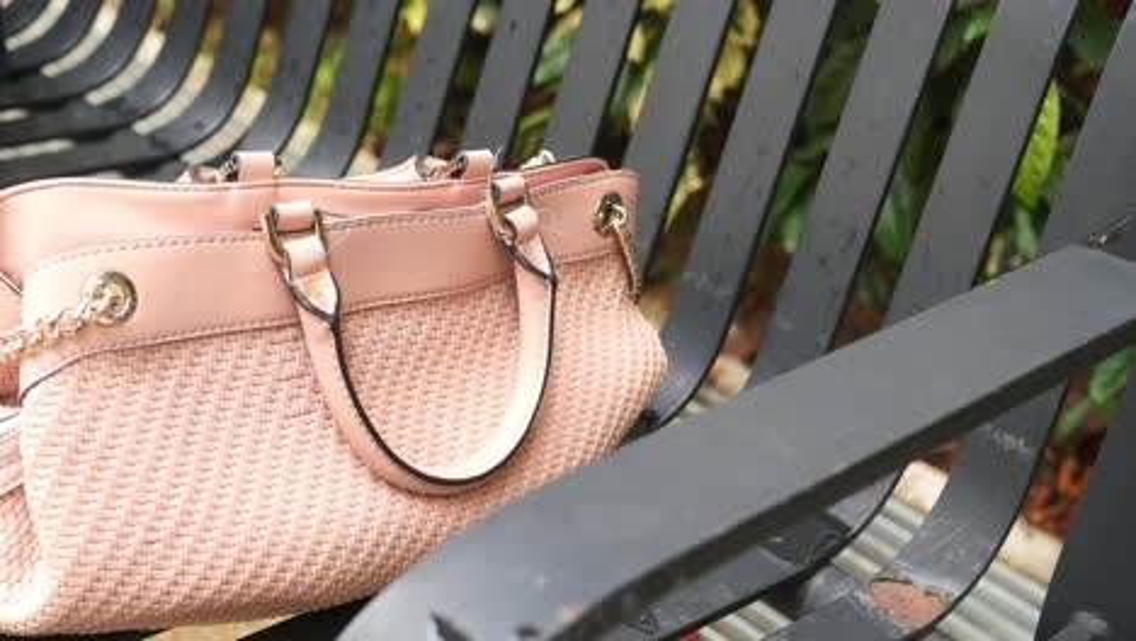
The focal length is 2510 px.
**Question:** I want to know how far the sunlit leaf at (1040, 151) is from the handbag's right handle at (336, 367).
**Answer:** Close to 0.70 metres.

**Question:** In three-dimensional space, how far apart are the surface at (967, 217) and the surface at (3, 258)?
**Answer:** Just about 0.54 metres.

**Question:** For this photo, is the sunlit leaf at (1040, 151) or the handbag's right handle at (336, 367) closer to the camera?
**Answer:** The handbag's right handle is closer to the camera.

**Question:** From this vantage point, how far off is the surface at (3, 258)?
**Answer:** 1.20 metres.

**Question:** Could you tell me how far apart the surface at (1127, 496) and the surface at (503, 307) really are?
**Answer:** That's roughly 0.34 metres.

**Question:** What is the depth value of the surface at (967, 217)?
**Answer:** That's 1.41 metres.

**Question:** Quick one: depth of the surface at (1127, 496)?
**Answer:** 1.30 metres.

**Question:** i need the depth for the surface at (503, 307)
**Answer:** Looks like 1.33 metres.

